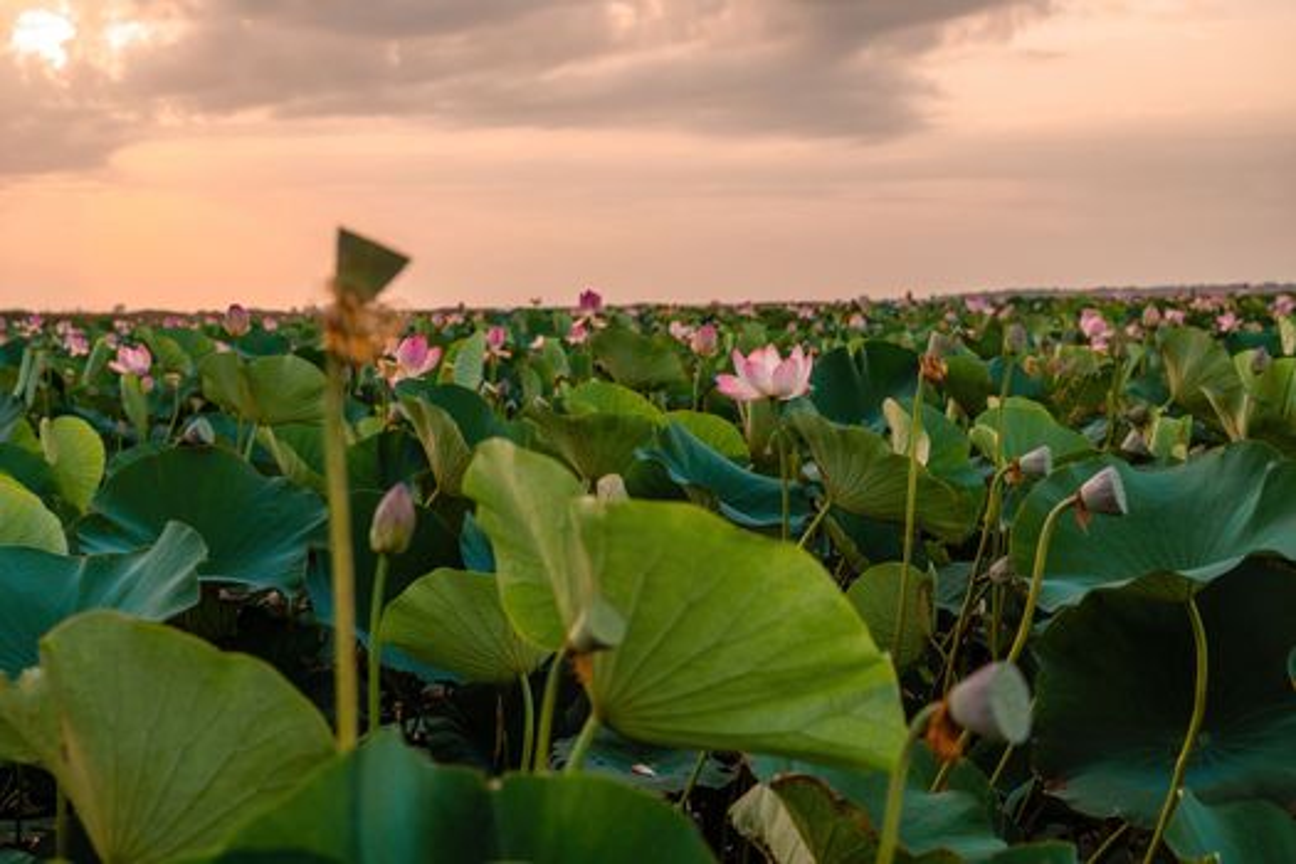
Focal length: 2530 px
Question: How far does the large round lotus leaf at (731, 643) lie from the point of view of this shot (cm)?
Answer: About 257.3 cm.

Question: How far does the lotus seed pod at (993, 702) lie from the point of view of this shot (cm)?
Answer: About 236.3 cm.

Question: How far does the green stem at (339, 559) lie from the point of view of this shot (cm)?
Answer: About 212.3 cm.

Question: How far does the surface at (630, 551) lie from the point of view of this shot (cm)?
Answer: About 249.4 cm.

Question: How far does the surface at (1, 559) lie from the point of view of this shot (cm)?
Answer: About 351.8 cm.

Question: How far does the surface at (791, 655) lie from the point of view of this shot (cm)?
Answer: About 260.2 cm.

